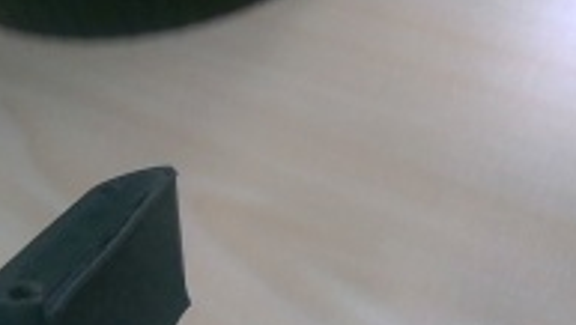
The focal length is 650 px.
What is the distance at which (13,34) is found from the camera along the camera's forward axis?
25.7 cm

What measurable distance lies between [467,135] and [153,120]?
0.100 metres

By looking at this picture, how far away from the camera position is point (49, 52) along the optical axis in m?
0.247

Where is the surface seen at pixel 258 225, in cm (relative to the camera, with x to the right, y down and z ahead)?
(-0.8, 1.7, 18.3)

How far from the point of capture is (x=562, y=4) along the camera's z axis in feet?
0.733

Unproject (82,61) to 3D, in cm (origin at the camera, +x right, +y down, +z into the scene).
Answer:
(-7.2, -3.6, 24.1)

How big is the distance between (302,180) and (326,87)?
0.127ft

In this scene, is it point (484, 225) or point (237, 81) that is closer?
point (484, 225)

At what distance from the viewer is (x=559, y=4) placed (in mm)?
224

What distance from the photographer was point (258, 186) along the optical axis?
19.2 cm

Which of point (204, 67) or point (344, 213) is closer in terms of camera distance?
point (344, 213)

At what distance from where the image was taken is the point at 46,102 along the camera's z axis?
229 millimetres

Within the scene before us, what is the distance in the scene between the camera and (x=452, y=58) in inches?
8.43

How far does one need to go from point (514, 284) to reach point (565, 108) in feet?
0.213

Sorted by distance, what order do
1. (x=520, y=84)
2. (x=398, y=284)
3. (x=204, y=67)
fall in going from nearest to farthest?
(x=398, y=284) → (x=520, y=84) → (x=204, y=67)

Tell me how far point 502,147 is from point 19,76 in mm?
168

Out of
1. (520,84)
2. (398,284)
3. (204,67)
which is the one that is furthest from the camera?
(204,67)

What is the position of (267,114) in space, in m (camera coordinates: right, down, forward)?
(-0.006, -0.015, 0.210)

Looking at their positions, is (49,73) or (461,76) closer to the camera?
(461,76)

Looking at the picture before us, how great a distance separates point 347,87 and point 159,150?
2.47 inches

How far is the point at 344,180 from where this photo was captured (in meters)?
0.188

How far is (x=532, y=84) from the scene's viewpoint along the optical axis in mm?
201

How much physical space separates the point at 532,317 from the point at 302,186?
0.073m
